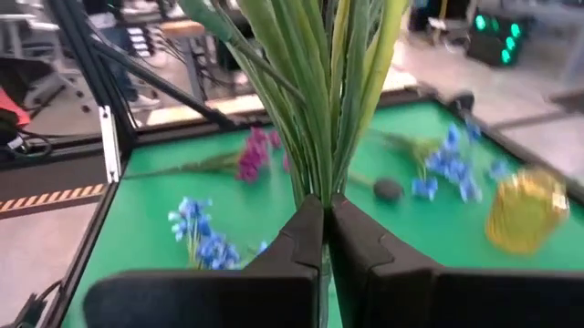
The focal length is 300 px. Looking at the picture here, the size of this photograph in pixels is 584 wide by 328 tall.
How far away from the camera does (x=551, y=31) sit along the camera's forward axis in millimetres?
2792

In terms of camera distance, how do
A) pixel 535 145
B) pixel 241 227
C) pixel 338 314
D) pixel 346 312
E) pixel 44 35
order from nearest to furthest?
pixel 346 312 < pixel 338 314 < pixel 241 227 < pixel 535 145 < pixel 44 35

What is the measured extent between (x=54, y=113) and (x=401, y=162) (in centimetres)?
335.6

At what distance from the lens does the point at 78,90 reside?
3.010m

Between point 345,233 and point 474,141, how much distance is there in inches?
24.02

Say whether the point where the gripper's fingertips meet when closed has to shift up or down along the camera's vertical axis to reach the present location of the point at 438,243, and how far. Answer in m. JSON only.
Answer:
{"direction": "down", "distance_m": 0.094}

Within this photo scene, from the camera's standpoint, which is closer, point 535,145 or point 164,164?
point 164,164

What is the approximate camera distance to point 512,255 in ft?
1.237

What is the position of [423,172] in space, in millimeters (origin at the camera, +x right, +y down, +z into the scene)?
(228, 20, 504)

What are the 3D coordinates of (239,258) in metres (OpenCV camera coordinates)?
(-0.064, 0.123, 0.375)

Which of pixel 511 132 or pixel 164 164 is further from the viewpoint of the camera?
pixel 511 132

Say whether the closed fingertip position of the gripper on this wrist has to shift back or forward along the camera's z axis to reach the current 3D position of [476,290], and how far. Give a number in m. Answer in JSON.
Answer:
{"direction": "back", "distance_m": 0.076}

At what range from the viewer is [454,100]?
2.172 feet

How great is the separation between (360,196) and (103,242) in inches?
15.87

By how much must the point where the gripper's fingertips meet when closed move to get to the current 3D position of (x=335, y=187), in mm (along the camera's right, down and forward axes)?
(6, -9, 2)

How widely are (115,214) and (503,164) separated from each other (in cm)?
65.7

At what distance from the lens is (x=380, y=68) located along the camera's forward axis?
0.109m

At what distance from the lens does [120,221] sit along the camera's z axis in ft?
1.554

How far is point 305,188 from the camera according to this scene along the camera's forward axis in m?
0.115

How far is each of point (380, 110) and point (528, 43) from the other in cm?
329.4

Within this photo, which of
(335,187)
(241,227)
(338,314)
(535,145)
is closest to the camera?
(335,187)

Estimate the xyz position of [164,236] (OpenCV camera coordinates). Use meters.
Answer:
(-0.190, 0.114, 0.445)

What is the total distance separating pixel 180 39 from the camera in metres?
1.753

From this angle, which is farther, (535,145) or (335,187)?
(535,145)

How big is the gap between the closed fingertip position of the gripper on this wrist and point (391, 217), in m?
0.368

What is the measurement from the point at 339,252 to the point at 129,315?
0.193 ft

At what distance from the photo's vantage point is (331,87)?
0.105 metres
